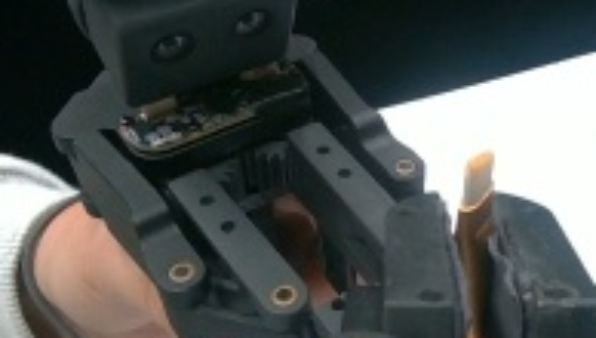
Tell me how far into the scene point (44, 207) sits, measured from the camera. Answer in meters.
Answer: Approximately 0.254 meters
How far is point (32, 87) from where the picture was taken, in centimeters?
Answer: Approximately 94.2 centimeters
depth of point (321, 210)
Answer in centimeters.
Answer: Approximately 17.5 centimeters
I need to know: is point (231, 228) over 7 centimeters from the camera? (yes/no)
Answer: Yes
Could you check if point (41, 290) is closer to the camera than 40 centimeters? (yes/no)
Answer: Yes
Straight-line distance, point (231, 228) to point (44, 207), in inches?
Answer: Approximately 5.1 inches
